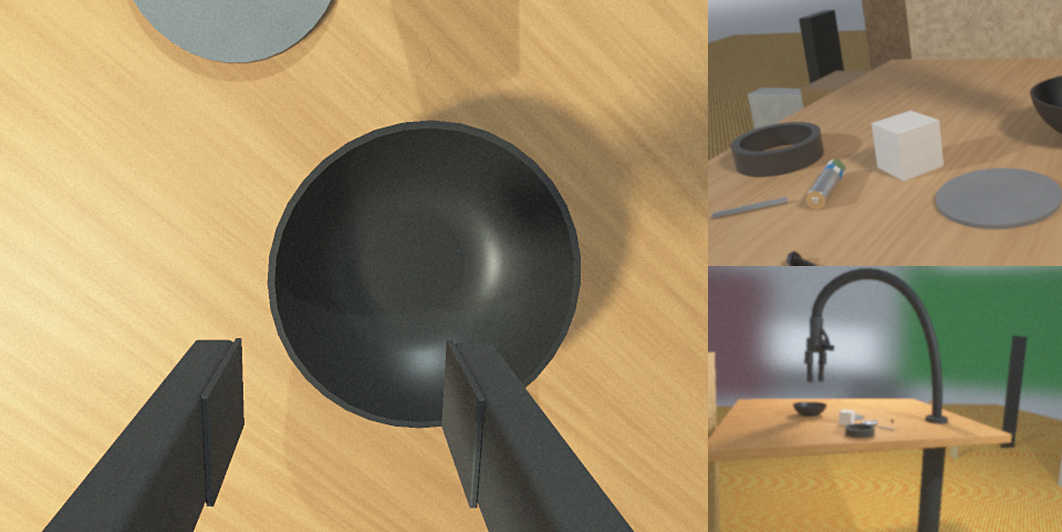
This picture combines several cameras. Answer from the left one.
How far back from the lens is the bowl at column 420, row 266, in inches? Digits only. 10.0
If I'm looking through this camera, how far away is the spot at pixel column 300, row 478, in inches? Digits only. 11.0
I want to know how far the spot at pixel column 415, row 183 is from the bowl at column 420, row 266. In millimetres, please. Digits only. 41
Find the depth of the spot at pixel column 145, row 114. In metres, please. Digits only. 0.241
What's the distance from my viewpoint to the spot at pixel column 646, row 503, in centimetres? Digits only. 29.0
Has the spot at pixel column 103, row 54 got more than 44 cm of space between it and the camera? no
